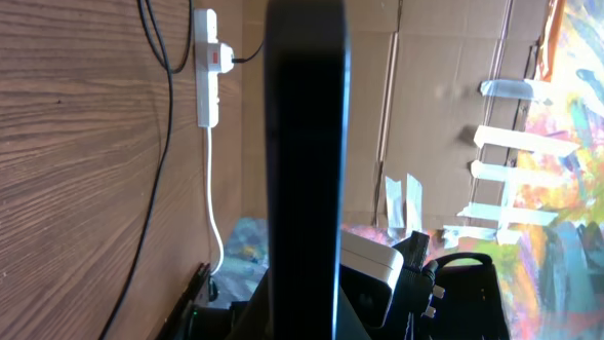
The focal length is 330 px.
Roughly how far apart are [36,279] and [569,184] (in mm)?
1348

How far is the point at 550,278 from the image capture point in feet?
3.797

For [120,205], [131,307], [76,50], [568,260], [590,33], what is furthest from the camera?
[568,260]

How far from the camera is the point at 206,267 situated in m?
0.686

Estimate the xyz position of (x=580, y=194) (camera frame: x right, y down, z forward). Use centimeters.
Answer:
(91.9, 8.1, 107.6)

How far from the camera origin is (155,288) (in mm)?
477

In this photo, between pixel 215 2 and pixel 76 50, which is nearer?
pixel 76 50

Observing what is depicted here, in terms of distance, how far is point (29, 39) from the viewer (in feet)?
0.789

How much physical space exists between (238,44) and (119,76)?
59.5 centimetres

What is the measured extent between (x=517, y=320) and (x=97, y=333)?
4.490ft

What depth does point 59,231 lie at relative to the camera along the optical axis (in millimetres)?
284

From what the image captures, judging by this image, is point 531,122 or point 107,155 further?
point 531,122

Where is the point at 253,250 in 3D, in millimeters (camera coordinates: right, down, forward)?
(-163, 271, 1134)

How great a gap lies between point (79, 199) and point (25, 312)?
0.317 ft

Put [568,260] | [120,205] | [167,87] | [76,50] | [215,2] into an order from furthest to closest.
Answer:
1. [568,260]
2. [215,2]
3. [167,87]
4. [120,205]
5. [76,50]

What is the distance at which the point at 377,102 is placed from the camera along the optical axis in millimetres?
989

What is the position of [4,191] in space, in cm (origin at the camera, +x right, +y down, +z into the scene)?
(-20.5, 1.5, 22.9)

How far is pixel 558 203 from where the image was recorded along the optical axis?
1.084 meters

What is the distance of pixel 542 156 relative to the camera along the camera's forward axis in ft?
3.410

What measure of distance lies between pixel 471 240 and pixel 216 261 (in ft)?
2.759

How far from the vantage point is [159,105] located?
0.454m

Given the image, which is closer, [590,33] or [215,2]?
[215,2]

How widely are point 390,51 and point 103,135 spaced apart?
2.704ft
